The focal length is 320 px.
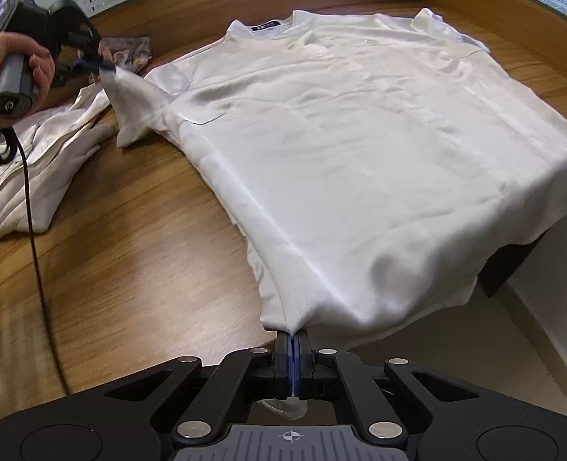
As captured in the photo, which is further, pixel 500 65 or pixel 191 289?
pixel 500 65

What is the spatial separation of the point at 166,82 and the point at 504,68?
0.544m

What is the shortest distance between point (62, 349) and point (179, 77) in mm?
406

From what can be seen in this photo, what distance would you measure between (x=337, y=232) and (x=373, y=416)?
0.179 metres

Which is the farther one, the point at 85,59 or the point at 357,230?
the point at 85,59

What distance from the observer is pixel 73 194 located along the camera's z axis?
310mm

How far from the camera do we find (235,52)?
47.1 centimetres

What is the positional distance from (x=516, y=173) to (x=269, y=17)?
0.572 meters

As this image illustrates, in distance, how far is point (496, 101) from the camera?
335mm

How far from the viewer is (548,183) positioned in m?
0.265

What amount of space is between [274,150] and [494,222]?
20.7 centimetres

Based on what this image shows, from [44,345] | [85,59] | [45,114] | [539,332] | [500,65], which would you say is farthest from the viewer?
[539,332]

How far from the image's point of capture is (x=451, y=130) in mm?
297

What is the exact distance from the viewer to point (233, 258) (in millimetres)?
233

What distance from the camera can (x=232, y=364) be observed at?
8.4 centimetres

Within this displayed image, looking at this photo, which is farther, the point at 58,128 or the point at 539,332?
the point at 539,332

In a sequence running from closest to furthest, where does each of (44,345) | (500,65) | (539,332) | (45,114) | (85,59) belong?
1. (44,345)
2. (85,59)
3. (500,65)
4. (45,114)
5. (539,332)

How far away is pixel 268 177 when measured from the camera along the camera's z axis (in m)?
0.274

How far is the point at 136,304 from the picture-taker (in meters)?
0.219

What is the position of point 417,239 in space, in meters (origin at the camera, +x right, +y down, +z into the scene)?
(0.095, 0.005, 0.219)

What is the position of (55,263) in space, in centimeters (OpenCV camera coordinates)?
(-21.9, 2.6, 25.5)

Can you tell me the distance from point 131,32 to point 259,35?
0.246m

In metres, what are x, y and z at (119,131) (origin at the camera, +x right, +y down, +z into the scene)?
(-0.196, -0.121, 0.340)
